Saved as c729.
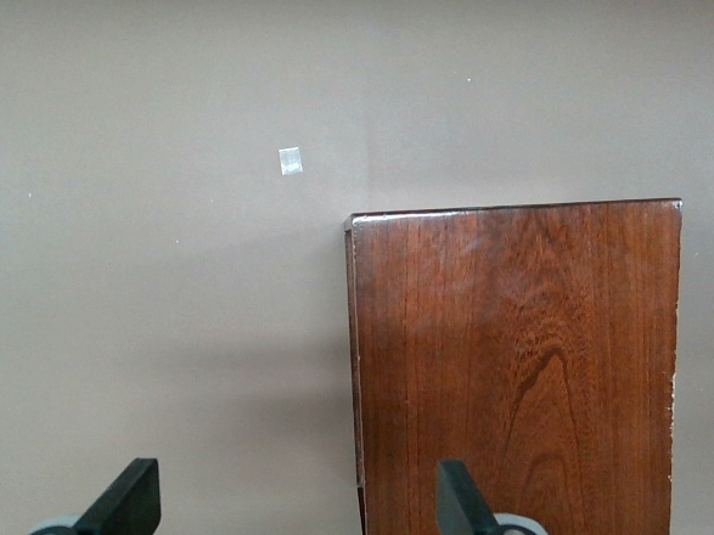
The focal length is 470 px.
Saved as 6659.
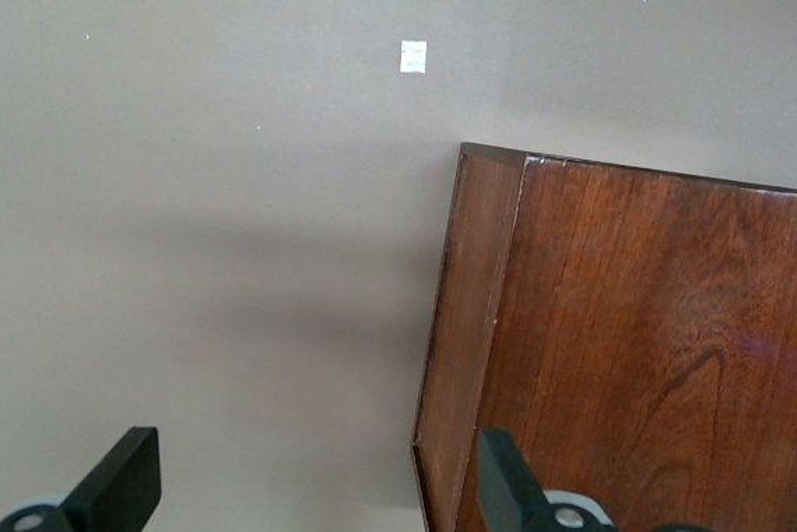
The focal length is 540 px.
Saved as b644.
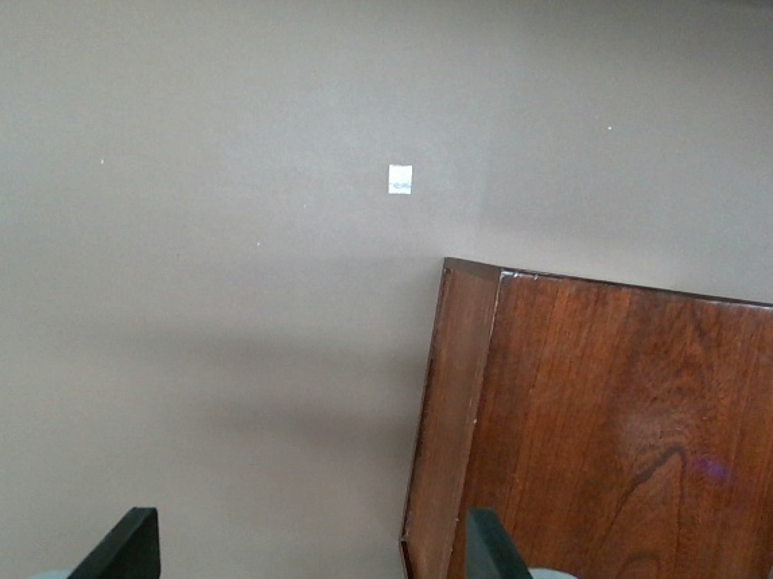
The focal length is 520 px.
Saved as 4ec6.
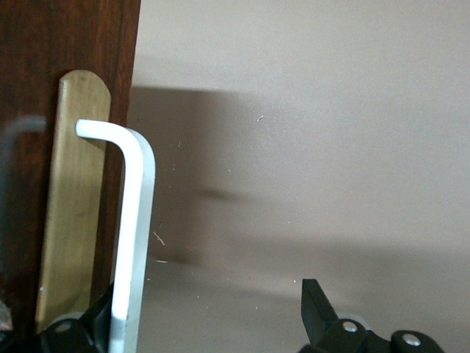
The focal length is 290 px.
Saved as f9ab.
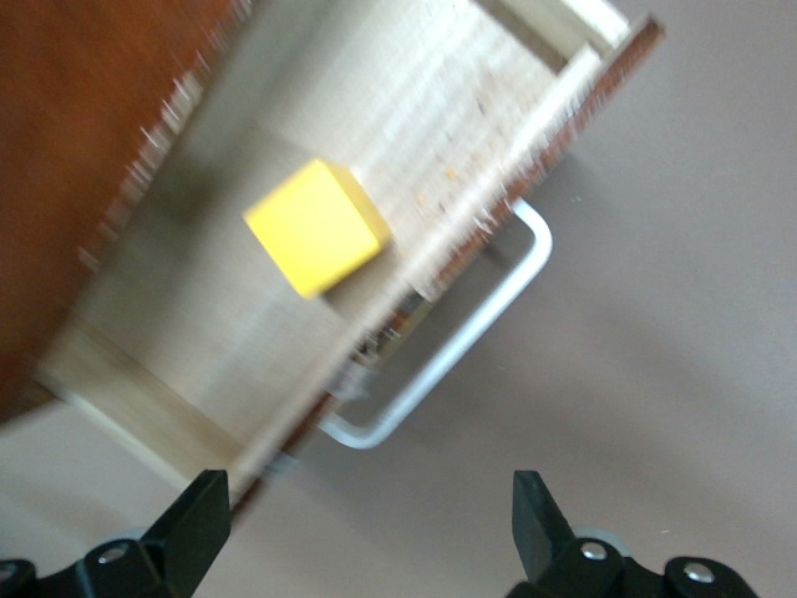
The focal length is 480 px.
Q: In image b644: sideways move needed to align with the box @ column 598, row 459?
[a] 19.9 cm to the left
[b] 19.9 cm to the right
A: b
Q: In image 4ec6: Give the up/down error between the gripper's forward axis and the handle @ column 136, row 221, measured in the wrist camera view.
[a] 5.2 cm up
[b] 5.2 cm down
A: a
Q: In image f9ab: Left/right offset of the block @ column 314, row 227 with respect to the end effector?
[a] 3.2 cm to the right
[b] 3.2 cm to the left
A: b
